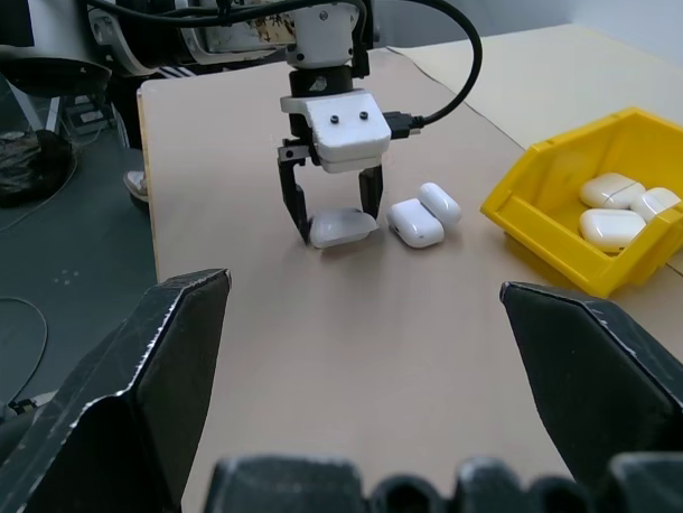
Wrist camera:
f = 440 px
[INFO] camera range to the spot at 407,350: 287 mm
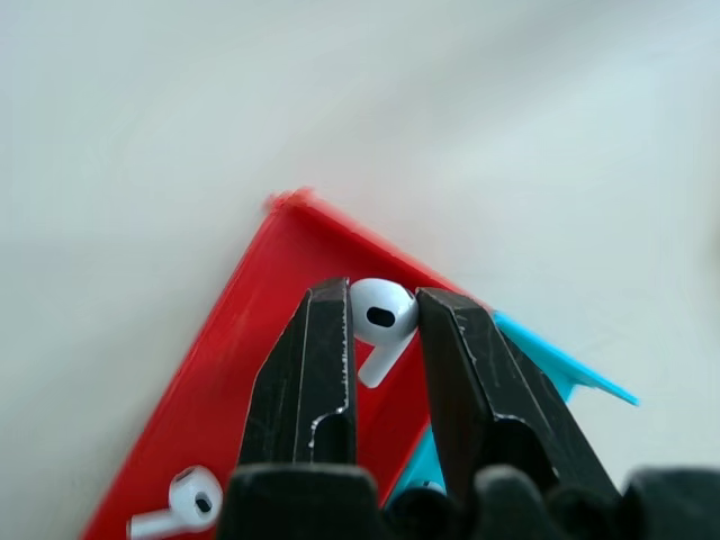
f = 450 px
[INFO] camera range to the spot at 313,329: 73 mm
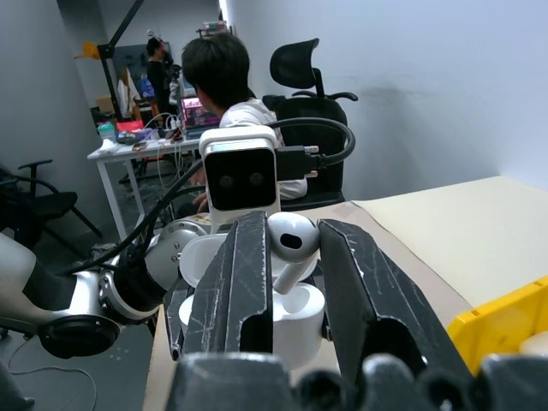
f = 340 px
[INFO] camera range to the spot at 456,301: 415 mm
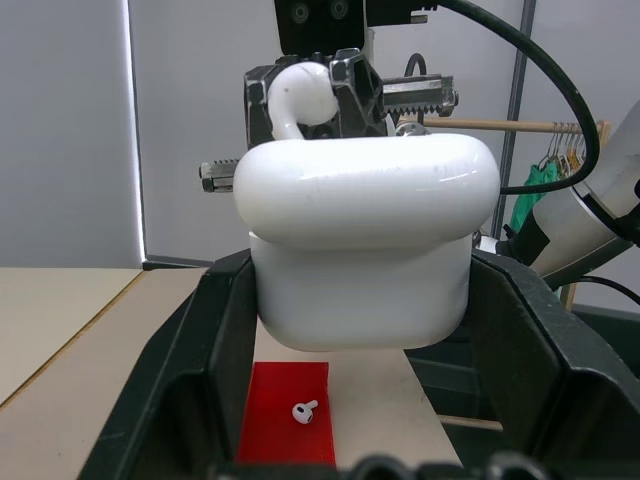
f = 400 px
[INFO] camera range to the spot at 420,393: 342 mm
